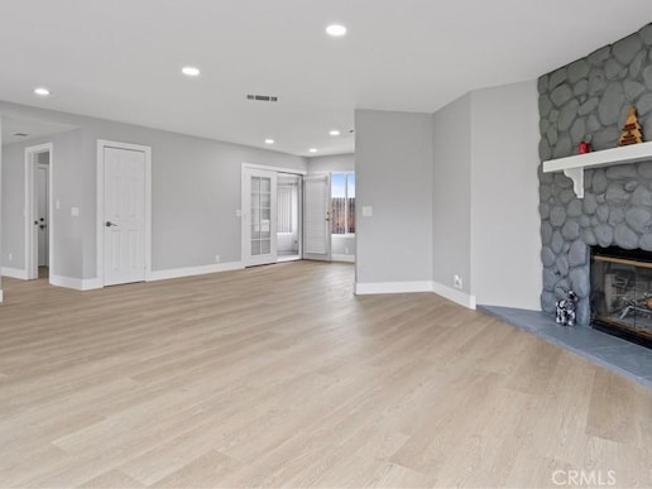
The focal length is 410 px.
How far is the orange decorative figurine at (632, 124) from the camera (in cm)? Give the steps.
Endpoints: (631, 107), (631, 145)
Actual size: about 28.9 cm
Size in pixels = 145 - 107 = 38 px
Distance from the camera = focal length * actual size / size in pixels = 410 * 28.9 / 38 = 311.8 cm
